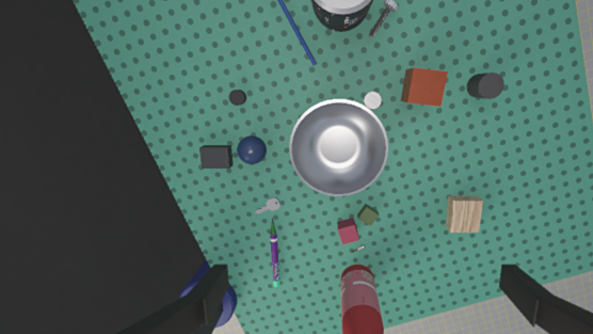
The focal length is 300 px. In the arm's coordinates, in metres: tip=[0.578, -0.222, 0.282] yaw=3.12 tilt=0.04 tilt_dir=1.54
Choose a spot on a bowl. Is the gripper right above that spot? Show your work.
Bowl: at (338, 147)
Going straight down, the gripper lands at: (343, 136)
Offset right in the picture ≈ -0.006 m
Offset up in the picture ≈ -0.016 m
Picture right, in the arm's axes = (cos(yaw), sin(yaw)) = (cos(3.12), sin(3.12)) = (-1.000, 0.022)
Picture up, in the arm's axes = (-sin(yaw), cos(yaw)) = (-0.022, -1.000)
Move = offset right * picture right + offset up * picture up = -0.006 * (-1.000, 0.022) + (-0.016) * (-0.022, -1.000) = (0.006, 0.016) m
New position = tip + move = (0.578, -0.222) + (0.006, 0.016) = (0.584, -0.206) m
Distance to move = sqrt(0.006^2 + 0.016^2) = 0.017 m
Lined up (within 0.02 m)? 0.017 < 0.02, so yes
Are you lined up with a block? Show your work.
Block: at (368, 215)
Going straight down, the gripper lands at: (343, 136)
Offset right in the picture ≈ 0.037 m
Offset up in the picture ≈ -0.115 m
Picture right, in the arm's axes = (cos(yaw), sin(yaw)) = (cos(3.12), sin(3.12)) = (-1.000, 0.022)
Picture up, in the arm's axes = (-sin(yaw), cos(yaw)) = (-0.022, -1.000)
Move = offset right * picture right + offset up * picture up = 0.037 * (-1.000, 0.022) + (-0.115) * (-0.022, -1.000) = (-0.034, 0.116) m
New position = tip + move = (0.578, -0.222) + (-0.034, 0.116) = (0.544, -0.106) m
Distance to move = sqrt((-0.034)^2 + 0.116^2) = 0.121 m
Lined up (within 0.02 m)? 0.121 >= 0.02, so no
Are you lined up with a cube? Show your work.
Cube: at (423, 86)
Going straight down, the gripper lands at: (343, 136)
Offset right in the picture ≈ 0.099 m
Offset up in the picture ≈ 0.067 m
Picture right, in the arm's axes = (cos(yaw), sin(yaw)) = (cos(3.12), sin(3.12)) = (-1.000, 0.022)
Picture up, in the arm's axes = (-sin(yaw), cos(yaw)) = (-0.022, -1.000)
Move = offset right * picture right + offset up * picture up = 0.099 * (-1.000, 0.022) + 0.067 * (-0.022, -1.000) = (-0.100, -0.065) m
New position = tip + move = (0.578, -0.222) + (-0.100, -0.065) = (0.478, -0.287) m
Distance to move = sqrt((-0.100)^2 + (-0.065)^2) = 0.119 m
Lined up (within 0.02 m)? 0.119 >= 0.02, so no
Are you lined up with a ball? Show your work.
Ball: at (252, 149)
Going straight down, the gripper lands at: (343, 136)
Offset right in the picture ≈ -0.121 m
Offset up in the picture ≈ -0.012 m
Picture right, in the arm's axes = (cos(yaw), sin(yaw)) = (cos(3.12), sin(3.12)) = (-1.000, 0.022)
Picture up, in the arm's axes = (-sin(yaw), cos(yaw)) = (-0.022, -1.000)
Move = offset right * picture right + offset up * picture up = -0.121 * (-1.000, 0.022) + (-0.012) * (-0.022, -1.000) = (0.121, 0.009) m
New position = tip + move = (0.578, -0.222) + (0.121, 0.009) = (0.699, -0.213) m
Distance to move = sqrt(0.121^2 + 0.009^2) = 0.121 m
Lined up (within 0.02 m)? 0.121 >= 0.02, so no
